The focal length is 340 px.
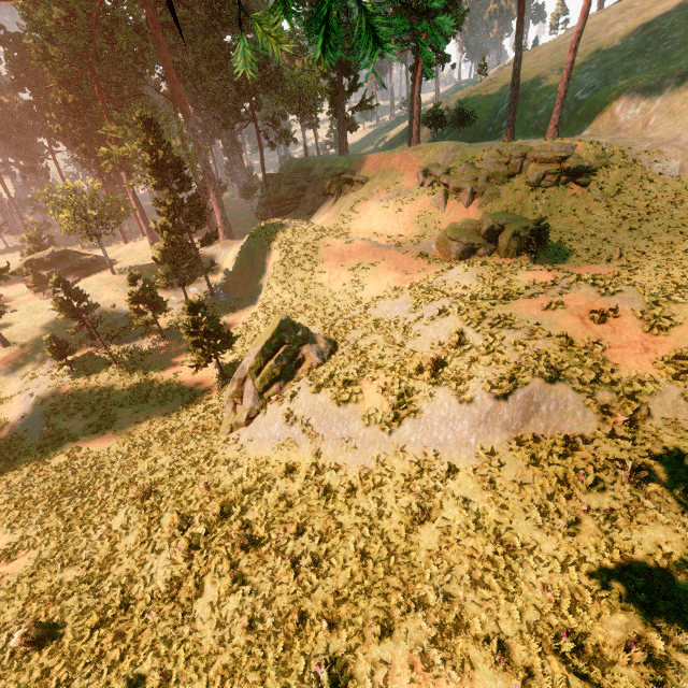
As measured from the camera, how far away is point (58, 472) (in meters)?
17.6

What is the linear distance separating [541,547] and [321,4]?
393 inches

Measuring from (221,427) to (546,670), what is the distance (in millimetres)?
14328

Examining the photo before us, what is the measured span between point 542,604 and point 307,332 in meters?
13.6

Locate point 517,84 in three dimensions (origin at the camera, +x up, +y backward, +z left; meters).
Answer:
(26.39, -34.97, -17.65)

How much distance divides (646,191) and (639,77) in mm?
17798

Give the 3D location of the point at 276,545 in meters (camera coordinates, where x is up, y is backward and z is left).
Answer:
(-5.87, -10.02, 1.96)

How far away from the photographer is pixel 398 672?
6.70 meters

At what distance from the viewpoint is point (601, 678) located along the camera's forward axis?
19.5 feet

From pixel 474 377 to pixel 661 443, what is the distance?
483cm

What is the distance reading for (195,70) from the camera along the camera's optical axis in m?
40.6

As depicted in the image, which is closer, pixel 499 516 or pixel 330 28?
pixel 330 28

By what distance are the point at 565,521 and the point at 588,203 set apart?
28.4m

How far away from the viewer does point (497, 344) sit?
12.8m

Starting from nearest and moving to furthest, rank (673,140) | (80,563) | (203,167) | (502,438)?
(502,438)
(80,563)
(673,140)
(203,167)

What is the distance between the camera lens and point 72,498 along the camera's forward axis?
15.7 metres

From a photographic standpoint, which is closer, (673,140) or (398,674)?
(398,674)

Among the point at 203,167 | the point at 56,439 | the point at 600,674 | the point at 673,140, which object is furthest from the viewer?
the point at 203,167

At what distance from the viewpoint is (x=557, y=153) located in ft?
89.9

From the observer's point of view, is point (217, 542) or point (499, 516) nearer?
point (499, 516)

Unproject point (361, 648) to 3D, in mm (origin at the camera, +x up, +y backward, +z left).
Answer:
(-6357, -7176, -370)

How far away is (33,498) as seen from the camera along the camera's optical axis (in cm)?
1617

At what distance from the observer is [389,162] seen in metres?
37.3
